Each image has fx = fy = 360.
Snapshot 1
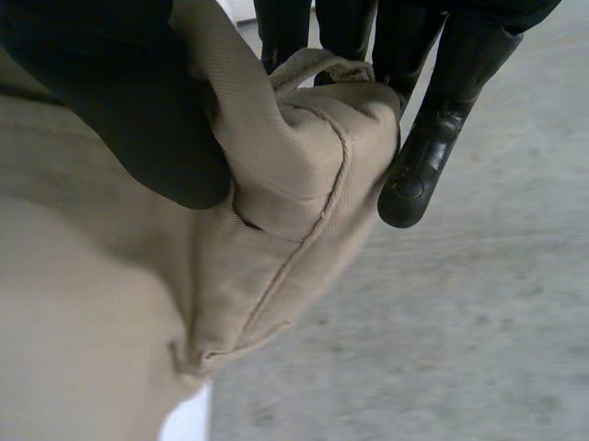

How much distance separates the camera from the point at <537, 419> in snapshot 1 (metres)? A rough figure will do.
Approx. 0.40 m.
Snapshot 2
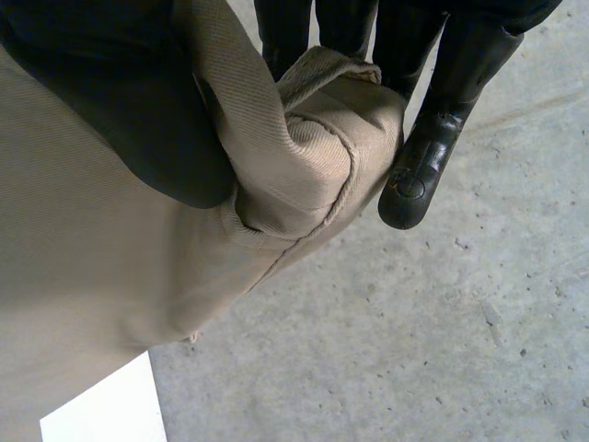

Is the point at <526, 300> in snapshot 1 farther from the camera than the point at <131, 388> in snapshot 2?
No.
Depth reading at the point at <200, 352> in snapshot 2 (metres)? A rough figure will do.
Approx. 0.63 m.
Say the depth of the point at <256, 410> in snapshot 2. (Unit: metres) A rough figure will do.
Approx. 0.60 m.
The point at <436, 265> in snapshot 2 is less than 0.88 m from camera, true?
Yes.
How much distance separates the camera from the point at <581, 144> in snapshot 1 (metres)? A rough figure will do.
Approx. 0.54 m.
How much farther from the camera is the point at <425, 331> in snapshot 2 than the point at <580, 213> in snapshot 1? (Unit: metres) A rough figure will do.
0.10 m.
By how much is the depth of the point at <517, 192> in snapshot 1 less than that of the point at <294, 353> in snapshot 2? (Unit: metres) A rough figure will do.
0.09 m.
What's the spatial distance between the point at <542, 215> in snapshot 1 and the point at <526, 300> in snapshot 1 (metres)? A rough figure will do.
Approx. 0.13 m.
